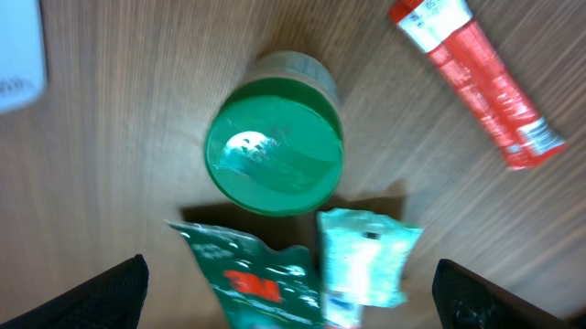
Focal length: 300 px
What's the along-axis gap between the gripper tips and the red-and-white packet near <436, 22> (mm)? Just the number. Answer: 112
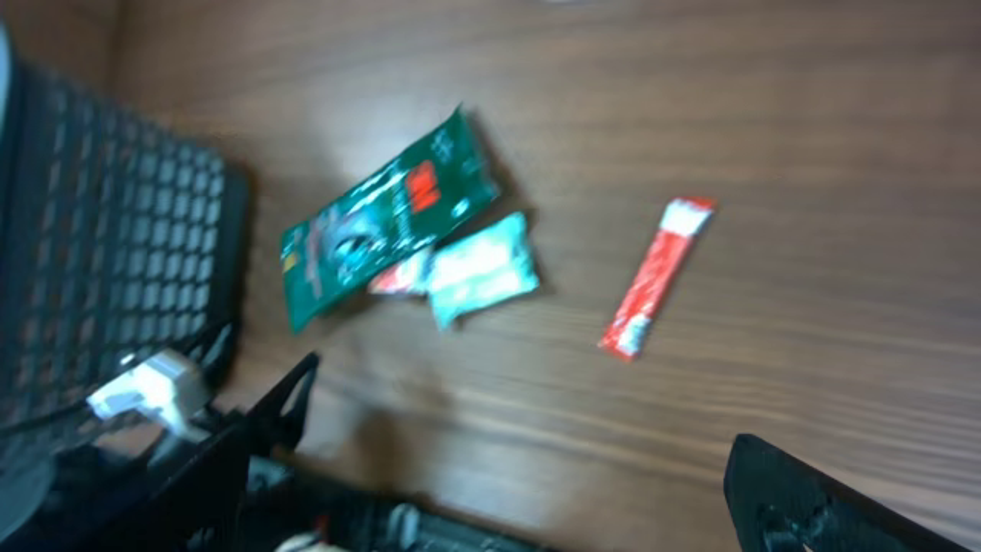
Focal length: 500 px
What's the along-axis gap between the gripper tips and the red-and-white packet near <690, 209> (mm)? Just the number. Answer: 355
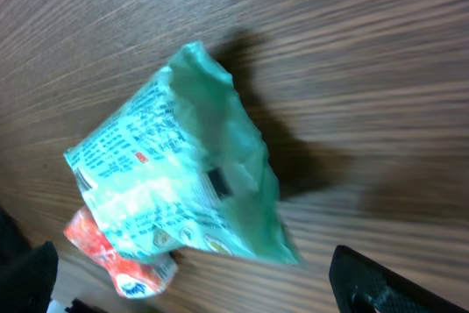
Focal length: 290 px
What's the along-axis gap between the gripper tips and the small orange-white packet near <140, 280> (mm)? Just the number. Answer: 58
